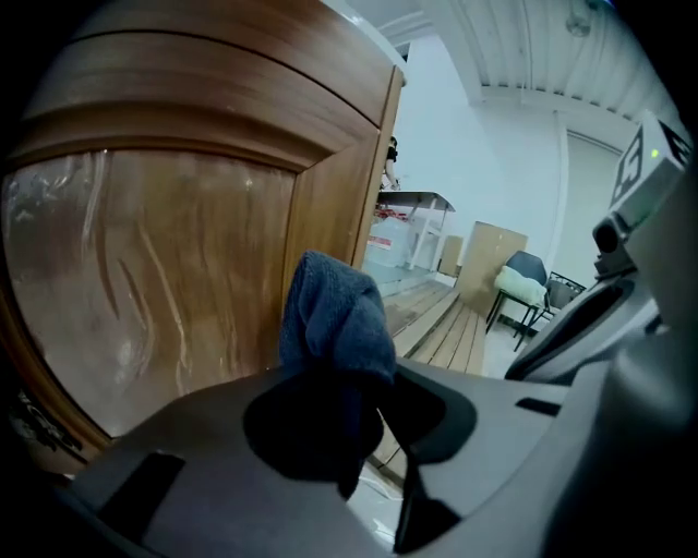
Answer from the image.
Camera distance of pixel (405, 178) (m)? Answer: 2.053 meters.
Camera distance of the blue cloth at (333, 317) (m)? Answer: 0.079 meters.
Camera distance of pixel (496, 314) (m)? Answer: 1.236 meters.
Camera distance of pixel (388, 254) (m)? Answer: 1.489 meters.
